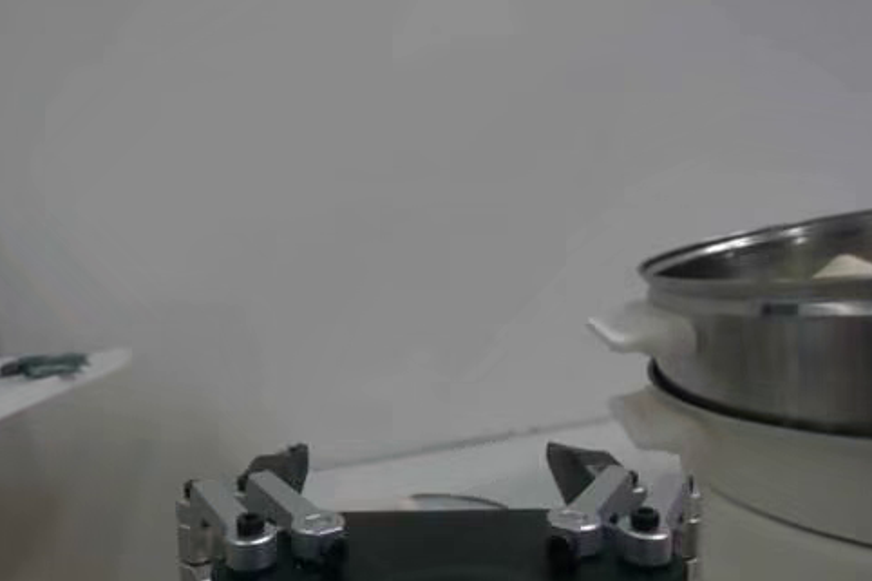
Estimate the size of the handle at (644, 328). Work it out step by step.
Physical span: about 6.4 cm
Edges: (591, 320), (695, 336)
Apparent span = sqrt((695 - 591)^2 + (336 - 320)^2) = 105 px
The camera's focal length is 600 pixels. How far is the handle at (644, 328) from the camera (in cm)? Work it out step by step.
Distance from the camera = focal length * physical span / apparent span = 600 * 6.4 / 105 = 36.6 cm
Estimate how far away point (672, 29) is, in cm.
65.4
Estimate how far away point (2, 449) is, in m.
0.788
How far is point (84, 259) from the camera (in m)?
0.742
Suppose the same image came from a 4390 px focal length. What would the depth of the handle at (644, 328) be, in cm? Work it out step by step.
Distance from the camera = focal length * physical span / apparent span = 4390 * 6.4 / 105 = 267.6 cm
